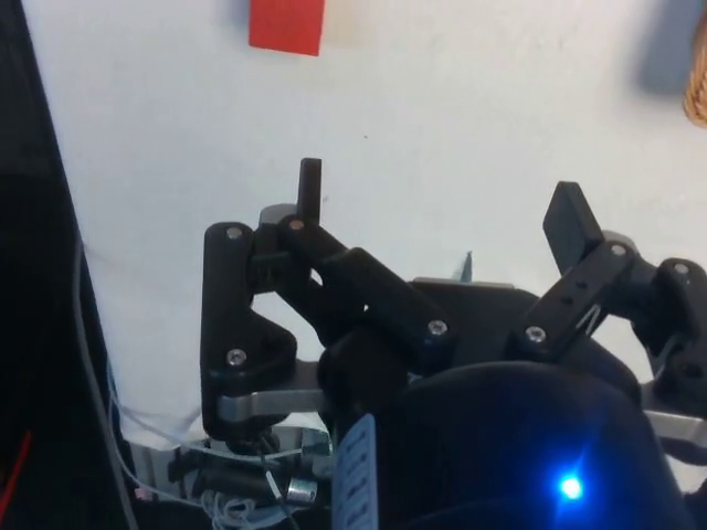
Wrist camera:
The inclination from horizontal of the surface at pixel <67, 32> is 0°.
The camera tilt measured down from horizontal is 48°.
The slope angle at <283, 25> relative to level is 2°.
